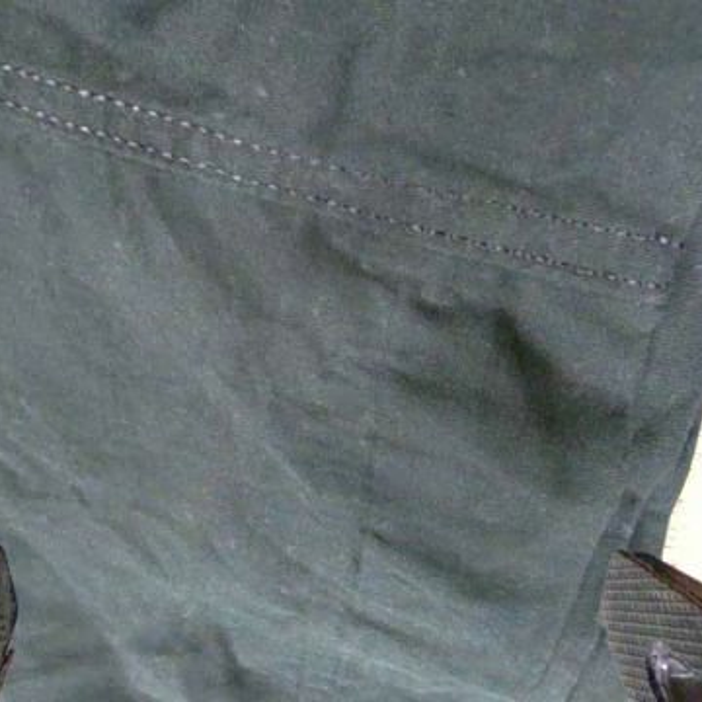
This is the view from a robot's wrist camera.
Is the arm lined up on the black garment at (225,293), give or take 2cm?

Nope.

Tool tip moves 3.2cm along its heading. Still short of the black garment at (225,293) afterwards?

Yep.

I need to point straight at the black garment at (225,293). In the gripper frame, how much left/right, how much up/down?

2.0cm to the left; 2.6cm up.

